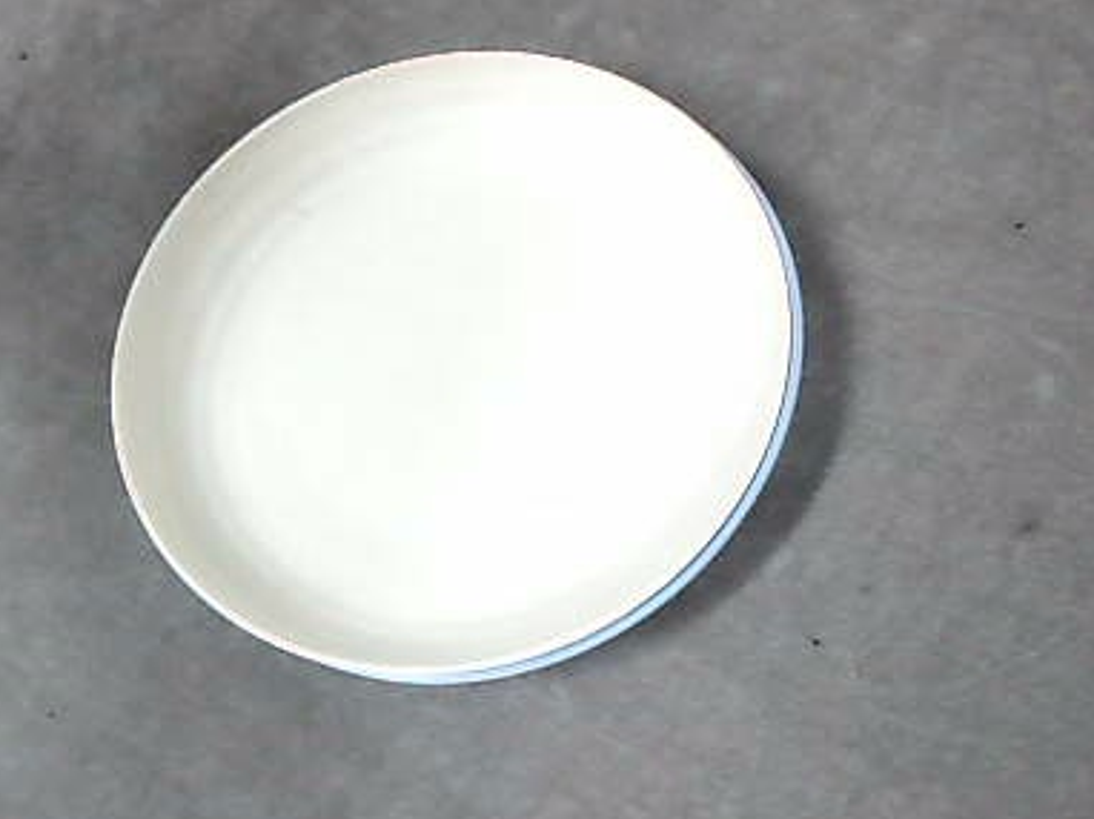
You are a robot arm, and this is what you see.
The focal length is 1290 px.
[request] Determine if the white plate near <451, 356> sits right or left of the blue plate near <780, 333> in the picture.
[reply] Left
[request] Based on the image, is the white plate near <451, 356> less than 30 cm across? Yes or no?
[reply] Yes
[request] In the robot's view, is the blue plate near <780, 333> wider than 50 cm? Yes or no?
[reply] No
